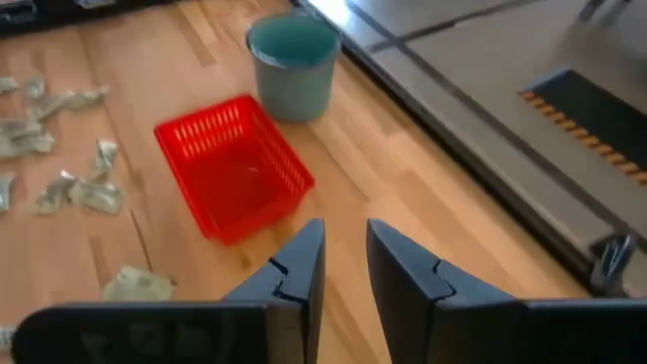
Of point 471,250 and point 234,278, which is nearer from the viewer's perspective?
point 234,278

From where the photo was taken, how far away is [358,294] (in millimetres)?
313

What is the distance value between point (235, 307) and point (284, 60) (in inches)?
16.78

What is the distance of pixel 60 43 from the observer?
0.501 meters

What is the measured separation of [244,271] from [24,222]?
234 mm

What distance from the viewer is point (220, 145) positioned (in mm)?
396

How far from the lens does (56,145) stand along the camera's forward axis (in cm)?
39.2

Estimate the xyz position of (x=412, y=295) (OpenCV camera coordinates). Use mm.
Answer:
(20, 25, 72)

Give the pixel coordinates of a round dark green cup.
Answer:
(294, 61)

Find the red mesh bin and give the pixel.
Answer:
(234,163)

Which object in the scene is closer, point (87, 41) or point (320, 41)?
point (320, 41)

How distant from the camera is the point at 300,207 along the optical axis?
36.3 cm

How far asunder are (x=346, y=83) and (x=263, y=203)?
0.765 feet

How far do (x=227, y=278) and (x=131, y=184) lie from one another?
16.1 centimetres

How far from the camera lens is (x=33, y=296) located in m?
0.294

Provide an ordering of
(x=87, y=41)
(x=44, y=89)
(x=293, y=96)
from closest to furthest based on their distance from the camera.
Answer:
1. (x=293, y=96)
2. (x=44, y=89)
3. (x=87, y=41)

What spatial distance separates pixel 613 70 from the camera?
187.5 centimetres

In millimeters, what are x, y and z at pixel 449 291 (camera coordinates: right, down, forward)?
(25, 21, 63)

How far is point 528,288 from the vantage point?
0.325m
